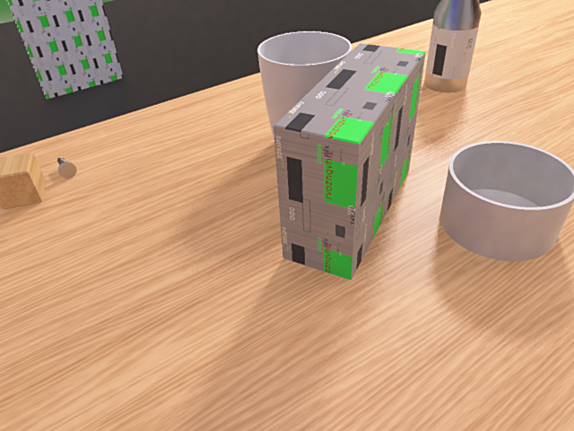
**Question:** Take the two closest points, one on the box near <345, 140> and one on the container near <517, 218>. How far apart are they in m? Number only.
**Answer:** 0.034

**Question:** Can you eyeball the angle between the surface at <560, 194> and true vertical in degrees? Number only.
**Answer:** 1

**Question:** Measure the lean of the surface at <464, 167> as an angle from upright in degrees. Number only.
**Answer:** 1

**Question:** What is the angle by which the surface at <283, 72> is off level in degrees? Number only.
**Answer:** 88

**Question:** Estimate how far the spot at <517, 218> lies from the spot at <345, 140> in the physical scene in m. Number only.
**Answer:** 0.123

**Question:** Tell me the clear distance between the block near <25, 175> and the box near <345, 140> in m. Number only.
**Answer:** 0.207

